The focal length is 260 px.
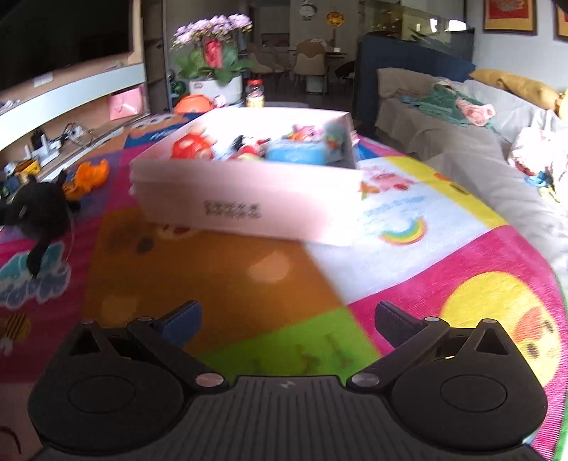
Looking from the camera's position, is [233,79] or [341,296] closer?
[341,296]

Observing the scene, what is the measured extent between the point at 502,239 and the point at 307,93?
12.969ft

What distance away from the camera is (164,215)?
22.6 cm

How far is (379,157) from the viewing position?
0.362m

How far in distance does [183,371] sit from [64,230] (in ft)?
0.957

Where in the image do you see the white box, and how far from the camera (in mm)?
(248, 199), 201 mm

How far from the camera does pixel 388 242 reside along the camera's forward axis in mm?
218

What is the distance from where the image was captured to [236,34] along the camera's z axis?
0.932m

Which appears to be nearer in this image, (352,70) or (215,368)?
(215,368)

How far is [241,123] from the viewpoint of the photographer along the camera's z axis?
0.344 metres

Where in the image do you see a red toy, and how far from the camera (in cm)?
(193,145), 23.2 cm

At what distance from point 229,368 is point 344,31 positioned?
510.4 centimetres

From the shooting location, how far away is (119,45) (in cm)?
146.4

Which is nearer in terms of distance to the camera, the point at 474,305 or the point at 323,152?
the point at 474,305

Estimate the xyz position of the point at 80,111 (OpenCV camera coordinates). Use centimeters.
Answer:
(-168.4, -104.7, 146.1)

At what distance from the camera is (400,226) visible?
0.767 ft

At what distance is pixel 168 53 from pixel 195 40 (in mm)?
1808

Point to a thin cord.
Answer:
(72, 231)

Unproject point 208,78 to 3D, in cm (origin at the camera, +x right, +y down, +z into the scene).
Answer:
(-35.8, -72.9, 99.1)

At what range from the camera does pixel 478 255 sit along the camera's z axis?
0.196m
